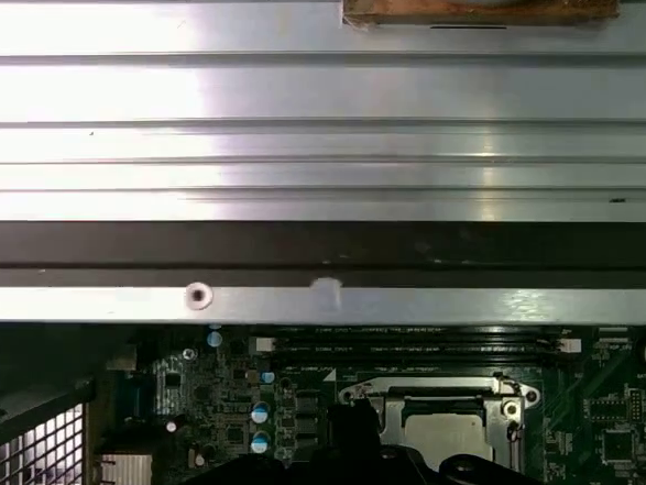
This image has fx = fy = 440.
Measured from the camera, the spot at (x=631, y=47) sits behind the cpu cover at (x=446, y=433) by 4.3 centimetres.
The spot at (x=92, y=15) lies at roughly 25.7 centimetres from the camera.
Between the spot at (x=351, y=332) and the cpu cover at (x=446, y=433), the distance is 6.8 centimetres.
